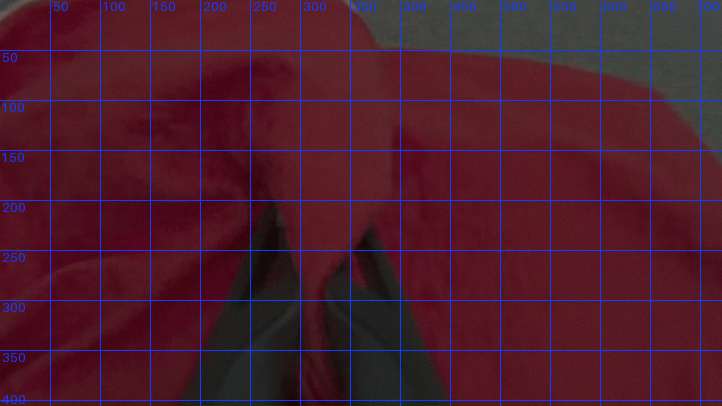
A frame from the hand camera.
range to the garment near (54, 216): 134 millimeters
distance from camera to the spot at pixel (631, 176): 209 millimeters
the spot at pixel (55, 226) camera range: 134 millimeters
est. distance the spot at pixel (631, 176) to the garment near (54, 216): 175 millimeters
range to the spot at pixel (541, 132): 211 millimeters
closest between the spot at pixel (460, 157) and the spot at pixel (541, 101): The spot at pixel (460, 157)
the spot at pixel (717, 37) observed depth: 336 millimeters
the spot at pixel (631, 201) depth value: 209 millimeters
